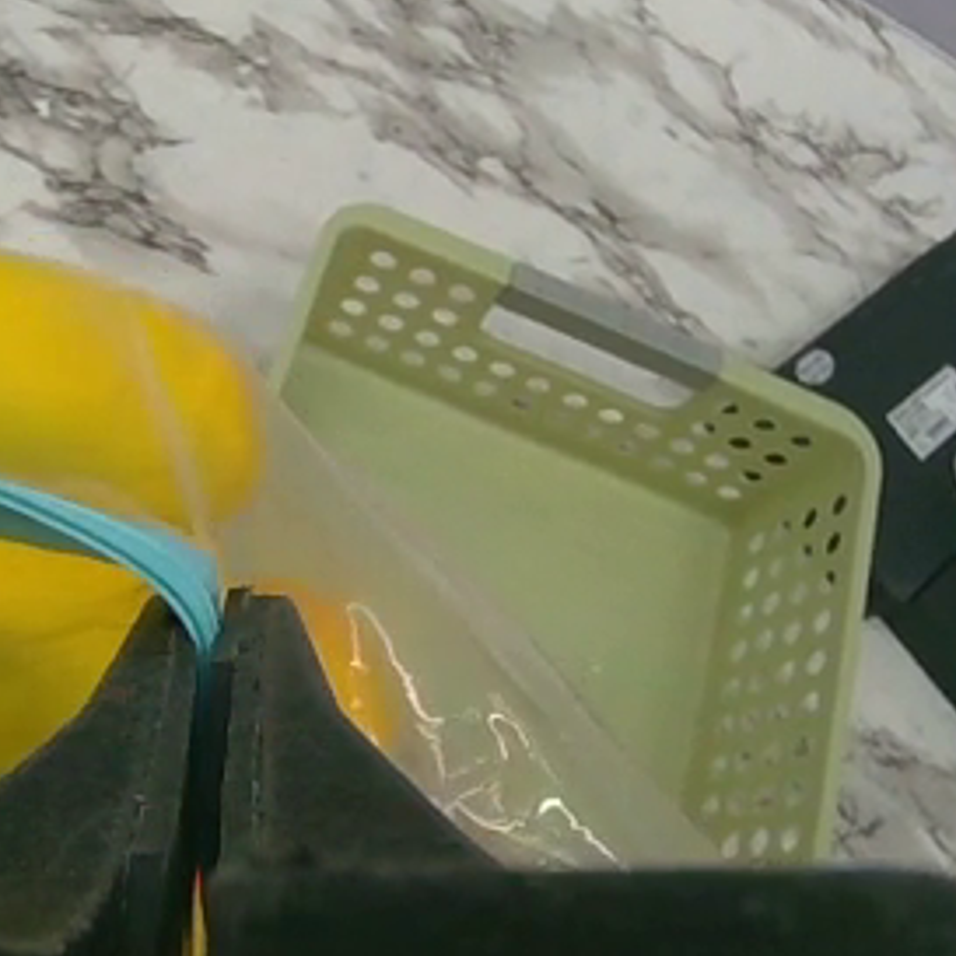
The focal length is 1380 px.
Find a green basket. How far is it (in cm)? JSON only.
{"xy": [642, 492], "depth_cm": 53.8}
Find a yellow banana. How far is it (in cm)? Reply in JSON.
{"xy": [50, 376], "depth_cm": 17.3}
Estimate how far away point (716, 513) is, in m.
0.538
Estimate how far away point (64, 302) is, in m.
0.180
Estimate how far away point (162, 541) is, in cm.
13.9
